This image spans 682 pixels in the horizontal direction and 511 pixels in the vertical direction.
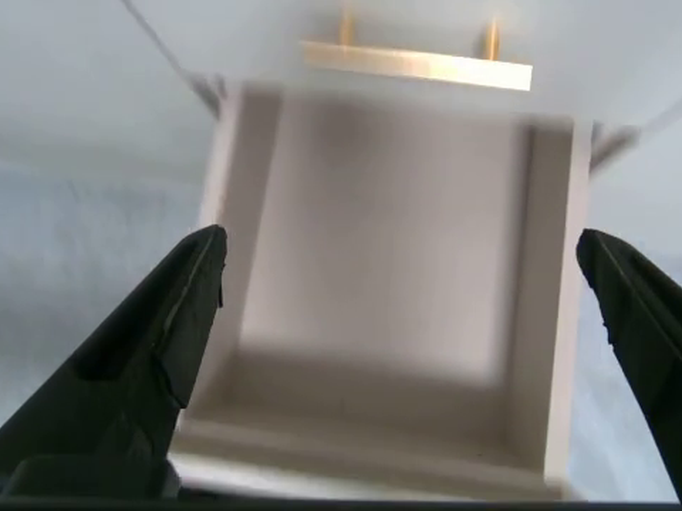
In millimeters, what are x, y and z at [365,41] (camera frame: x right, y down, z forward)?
(18, -150, 324)

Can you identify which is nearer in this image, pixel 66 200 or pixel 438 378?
pixel 438 378

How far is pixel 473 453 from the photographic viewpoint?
43.3cm

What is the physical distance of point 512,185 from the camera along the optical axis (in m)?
0.546

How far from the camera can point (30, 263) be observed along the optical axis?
1.012 m

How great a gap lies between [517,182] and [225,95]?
1.118 ft

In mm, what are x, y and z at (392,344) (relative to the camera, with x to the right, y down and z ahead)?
(61, 103, 536)

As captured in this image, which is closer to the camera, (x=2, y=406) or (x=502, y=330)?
(x=502, y=330)

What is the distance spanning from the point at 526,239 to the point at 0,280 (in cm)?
104.8

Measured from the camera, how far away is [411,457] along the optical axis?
1.331 feet

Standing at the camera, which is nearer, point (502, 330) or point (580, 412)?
point (502, 330)

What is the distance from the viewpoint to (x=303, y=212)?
1.885 feet

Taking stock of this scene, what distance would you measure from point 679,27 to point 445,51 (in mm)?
145

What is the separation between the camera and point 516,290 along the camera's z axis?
516mm

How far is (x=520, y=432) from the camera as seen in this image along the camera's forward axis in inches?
17.61

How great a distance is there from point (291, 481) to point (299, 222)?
0.299 m

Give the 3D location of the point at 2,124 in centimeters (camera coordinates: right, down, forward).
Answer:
(-43.3, -16.9, 62.0)

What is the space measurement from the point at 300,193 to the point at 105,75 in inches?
9.28

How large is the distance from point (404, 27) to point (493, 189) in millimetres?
294

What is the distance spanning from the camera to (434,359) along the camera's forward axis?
1.729 feet

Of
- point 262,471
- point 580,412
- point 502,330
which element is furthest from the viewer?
point 580,412

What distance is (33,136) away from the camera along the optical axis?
25.87 inches

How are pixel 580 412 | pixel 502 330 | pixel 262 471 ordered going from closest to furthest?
pixel 262 471 < pixel 502 330 < pixel 580 412
